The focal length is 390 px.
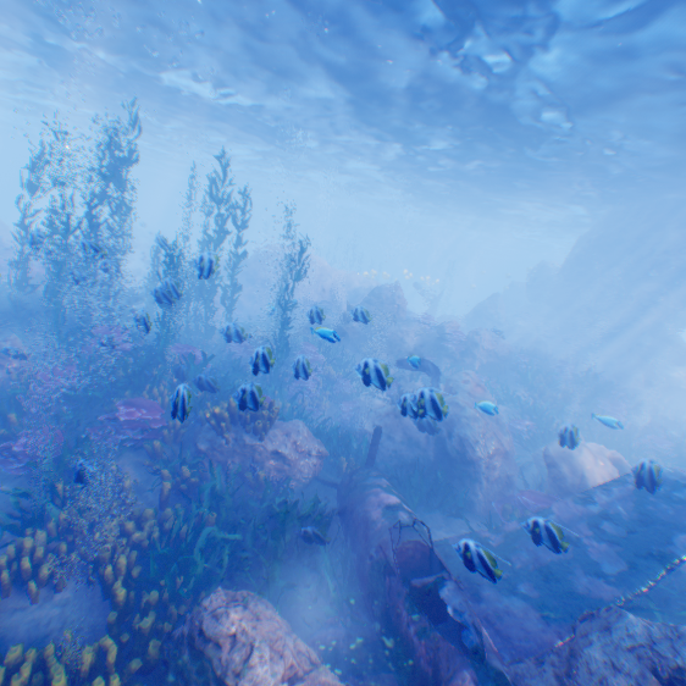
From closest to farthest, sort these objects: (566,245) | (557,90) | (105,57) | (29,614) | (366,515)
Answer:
(29,614) → (366,515) → (557,90) → (105,57) → (566,245)

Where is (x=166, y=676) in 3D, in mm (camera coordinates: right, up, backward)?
(-2190, -4118, -4996)

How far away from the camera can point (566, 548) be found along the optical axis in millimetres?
7603

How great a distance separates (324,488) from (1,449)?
7092mm

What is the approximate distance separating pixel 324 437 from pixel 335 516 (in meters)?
4.87

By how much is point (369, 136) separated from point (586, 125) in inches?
445

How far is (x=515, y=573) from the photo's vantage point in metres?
7.31

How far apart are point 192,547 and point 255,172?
44.1 metres

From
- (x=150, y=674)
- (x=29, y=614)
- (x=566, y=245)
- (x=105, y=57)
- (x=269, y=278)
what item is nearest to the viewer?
(x=150, y=674)

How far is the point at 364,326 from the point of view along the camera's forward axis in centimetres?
2146

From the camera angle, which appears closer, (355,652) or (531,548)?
(355,652)

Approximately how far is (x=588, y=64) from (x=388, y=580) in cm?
1490

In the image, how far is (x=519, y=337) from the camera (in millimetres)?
28368

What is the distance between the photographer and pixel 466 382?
14.9 metres

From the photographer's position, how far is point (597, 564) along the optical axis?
7.15 metres

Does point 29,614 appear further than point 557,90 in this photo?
No

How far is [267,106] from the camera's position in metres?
20.8

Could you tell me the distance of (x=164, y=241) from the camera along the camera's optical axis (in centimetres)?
1200

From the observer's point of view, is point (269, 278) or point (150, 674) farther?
point (269, 278)

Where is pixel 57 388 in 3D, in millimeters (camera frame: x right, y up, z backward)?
(-7270, -1146, -9859)

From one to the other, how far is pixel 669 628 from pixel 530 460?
9.45m

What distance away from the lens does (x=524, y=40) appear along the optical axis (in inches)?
436

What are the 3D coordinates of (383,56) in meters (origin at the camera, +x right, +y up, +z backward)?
(1.44, 10.15, -13.38)
